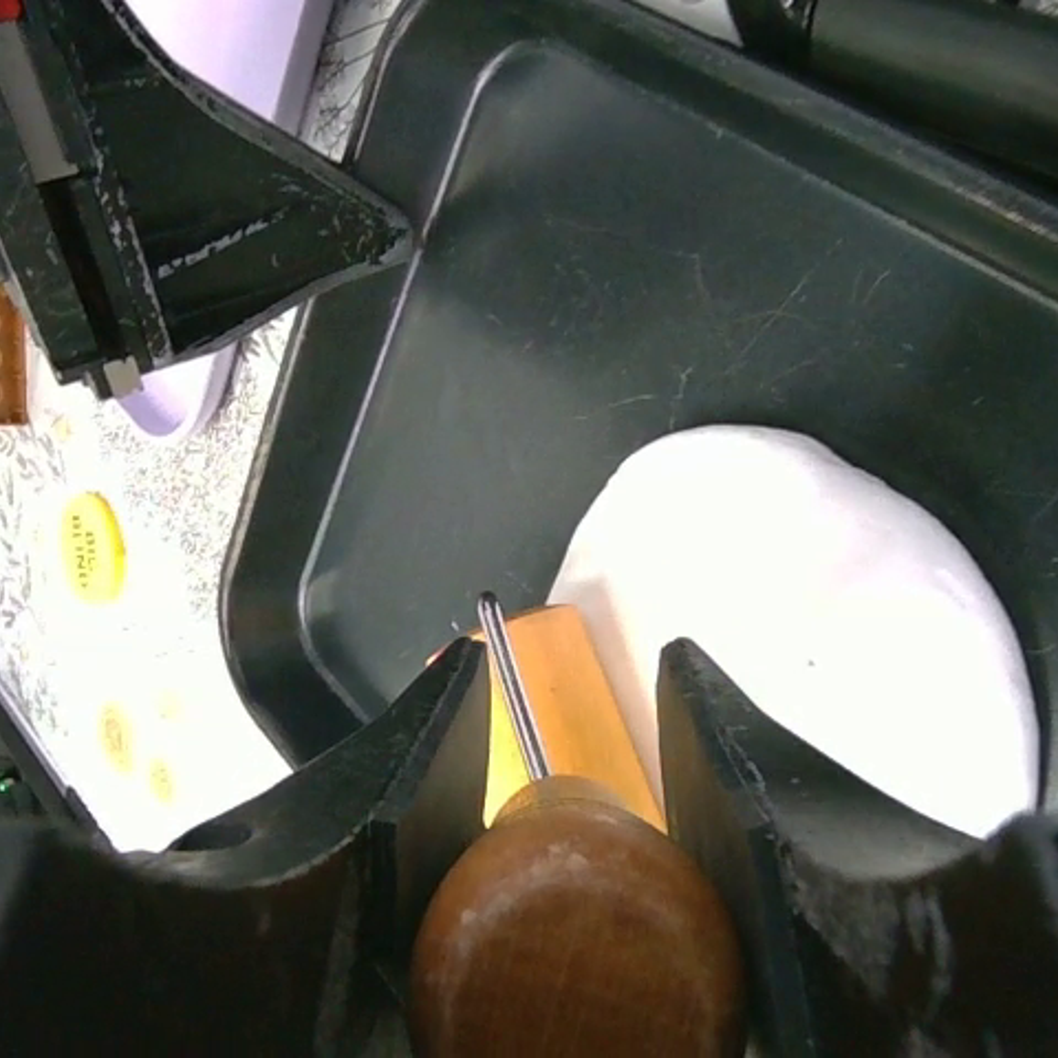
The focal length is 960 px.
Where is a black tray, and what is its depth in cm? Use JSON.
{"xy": [713, 254], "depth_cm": 21.8}
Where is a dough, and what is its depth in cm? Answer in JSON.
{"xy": [750, 549], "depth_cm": 20.6}
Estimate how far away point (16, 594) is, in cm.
48.8
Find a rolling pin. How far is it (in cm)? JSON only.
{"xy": [576, 957], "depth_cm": 7.1}
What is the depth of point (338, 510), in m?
0.312
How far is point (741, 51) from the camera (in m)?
0.183
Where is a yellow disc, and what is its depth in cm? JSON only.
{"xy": [89, 523], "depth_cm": 42.1}
